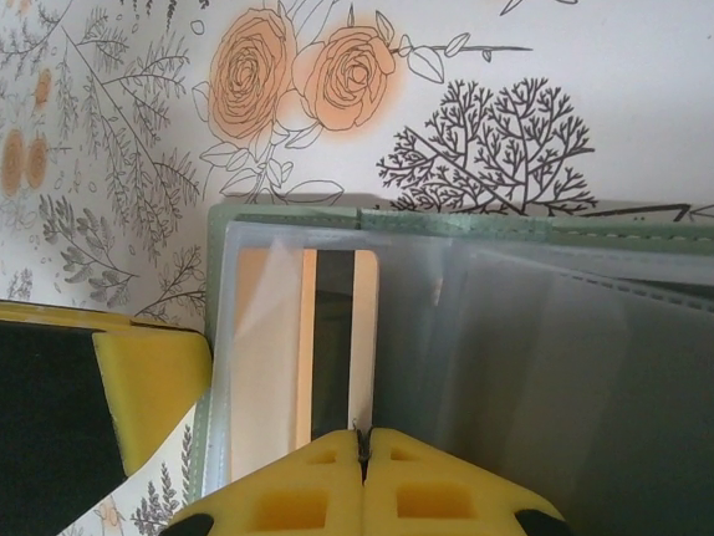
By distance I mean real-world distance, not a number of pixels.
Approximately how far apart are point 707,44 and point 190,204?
0.141 metres

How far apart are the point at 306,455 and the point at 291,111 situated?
92 mm

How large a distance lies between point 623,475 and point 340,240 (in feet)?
0.241

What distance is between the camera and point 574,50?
0.087 m

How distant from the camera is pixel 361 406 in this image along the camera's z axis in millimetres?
97

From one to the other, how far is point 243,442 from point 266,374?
0.071 ft

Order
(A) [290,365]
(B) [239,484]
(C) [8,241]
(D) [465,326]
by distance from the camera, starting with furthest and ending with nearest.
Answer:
1. (C) [8,241]
2. (A) [290,365]
3. (D) [465,326]
4. (B) [239,484]

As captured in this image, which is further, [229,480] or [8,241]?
[8,241]

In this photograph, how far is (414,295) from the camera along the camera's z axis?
4.04 inches

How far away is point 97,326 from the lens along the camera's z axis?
11.9 centimetres

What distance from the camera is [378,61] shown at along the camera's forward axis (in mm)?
115

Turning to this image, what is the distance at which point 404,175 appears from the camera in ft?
0.357

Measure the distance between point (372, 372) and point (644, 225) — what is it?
0.181ft

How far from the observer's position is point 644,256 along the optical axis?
76 millimetres

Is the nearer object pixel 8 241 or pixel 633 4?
pixel 633 4

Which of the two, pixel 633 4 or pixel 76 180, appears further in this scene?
pixel 76 180

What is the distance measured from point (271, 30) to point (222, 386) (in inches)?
4.08

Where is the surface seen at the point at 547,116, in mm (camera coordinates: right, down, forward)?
(35, -28, 89)

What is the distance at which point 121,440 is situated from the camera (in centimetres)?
11.3

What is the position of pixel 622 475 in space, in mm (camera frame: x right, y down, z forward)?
(42, 33, 76)

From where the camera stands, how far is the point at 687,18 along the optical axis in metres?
0.076

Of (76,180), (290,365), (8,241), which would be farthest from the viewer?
(8,241)

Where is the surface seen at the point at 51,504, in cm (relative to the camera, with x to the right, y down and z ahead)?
(-6.7, 5.2, 10.5)
